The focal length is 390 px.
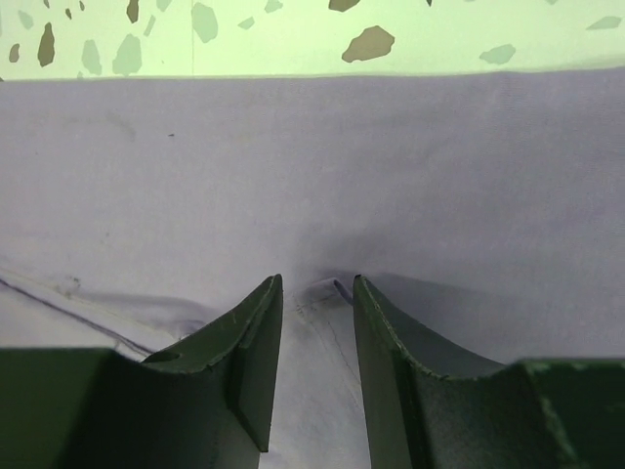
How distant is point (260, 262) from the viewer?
0.610 feet

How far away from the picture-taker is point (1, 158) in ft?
0.850

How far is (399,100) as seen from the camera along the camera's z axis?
0.147 meters

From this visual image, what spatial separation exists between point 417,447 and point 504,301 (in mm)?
100

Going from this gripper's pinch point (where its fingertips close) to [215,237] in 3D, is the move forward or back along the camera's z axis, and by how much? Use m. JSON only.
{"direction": "forward", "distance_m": 0.044}

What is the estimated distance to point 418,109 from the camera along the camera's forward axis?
0.144 m

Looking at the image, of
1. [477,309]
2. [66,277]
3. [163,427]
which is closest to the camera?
[163,427]

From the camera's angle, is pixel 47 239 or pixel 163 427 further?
pixel 47 239

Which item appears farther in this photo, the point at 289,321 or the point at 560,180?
the point at 289,321

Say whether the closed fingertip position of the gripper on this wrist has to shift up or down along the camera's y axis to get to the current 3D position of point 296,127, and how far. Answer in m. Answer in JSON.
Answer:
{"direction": "up", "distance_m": 0.067}

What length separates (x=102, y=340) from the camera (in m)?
0.248

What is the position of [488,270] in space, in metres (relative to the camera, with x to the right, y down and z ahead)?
(0.064, 0.011, 0.146)

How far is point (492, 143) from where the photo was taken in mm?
137

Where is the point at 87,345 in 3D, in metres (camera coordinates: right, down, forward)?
(-0.158, 0.071, 0.257)

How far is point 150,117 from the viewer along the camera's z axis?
0.196 meters

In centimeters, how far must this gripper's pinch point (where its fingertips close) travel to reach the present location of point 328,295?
2.6

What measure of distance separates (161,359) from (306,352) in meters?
0.118

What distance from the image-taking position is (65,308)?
0.261 meters

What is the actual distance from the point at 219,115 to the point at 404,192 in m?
0.094

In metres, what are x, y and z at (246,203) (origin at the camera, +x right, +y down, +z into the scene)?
(-0.035, -0.018, 0.183)

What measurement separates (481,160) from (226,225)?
4.68 inches

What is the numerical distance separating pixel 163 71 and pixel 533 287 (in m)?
0.195

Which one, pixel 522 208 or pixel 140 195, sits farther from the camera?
pixel 140 195

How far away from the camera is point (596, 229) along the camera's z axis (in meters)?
0.129

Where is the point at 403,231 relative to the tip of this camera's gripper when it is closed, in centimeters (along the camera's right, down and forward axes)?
(3.5, -2.2, 0.7)

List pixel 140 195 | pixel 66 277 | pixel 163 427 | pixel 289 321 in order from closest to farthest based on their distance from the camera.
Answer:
pixel 163 427 → pixel 289 321 → pixel 140 195 → pixel 66 277
